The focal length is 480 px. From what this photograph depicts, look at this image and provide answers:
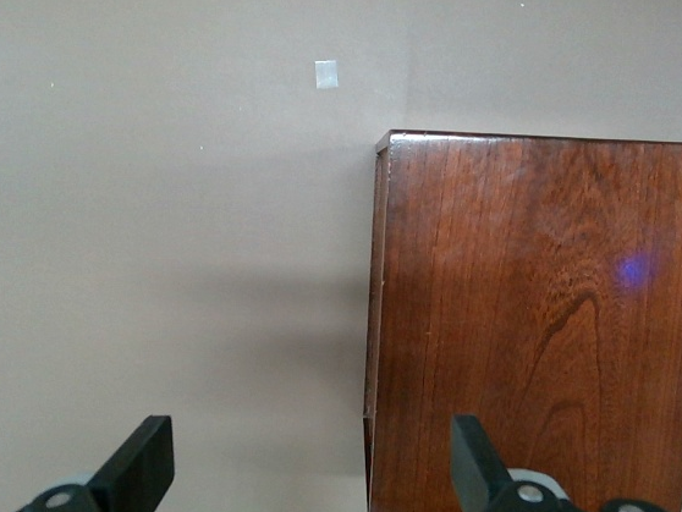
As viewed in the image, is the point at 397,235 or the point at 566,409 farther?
the point at 566,409

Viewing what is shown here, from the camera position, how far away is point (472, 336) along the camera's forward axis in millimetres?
364

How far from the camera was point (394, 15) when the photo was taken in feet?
1.689

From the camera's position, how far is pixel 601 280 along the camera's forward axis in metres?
0.355

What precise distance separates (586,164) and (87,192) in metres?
0.522

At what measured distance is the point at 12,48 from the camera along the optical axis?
52.5 centimetres

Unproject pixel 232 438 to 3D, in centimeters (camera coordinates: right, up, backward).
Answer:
(-13.8, -23.2, -60.6)

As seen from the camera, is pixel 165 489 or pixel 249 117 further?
pixel 249 117

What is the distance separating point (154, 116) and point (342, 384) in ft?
1.275

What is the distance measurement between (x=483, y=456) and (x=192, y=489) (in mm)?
603

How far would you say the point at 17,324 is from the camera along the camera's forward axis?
58.3cm

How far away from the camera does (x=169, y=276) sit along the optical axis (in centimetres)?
57.0

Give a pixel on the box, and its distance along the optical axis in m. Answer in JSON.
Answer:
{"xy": [546, 317], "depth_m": 0.360}

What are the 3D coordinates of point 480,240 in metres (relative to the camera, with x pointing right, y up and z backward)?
(0.103, 0.012, -0.350)

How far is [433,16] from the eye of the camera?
51.5 centimetres

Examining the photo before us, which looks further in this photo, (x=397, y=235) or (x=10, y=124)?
(x=10, y=124)

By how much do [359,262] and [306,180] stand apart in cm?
11.5

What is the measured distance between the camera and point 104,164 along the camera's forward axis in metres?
0.547
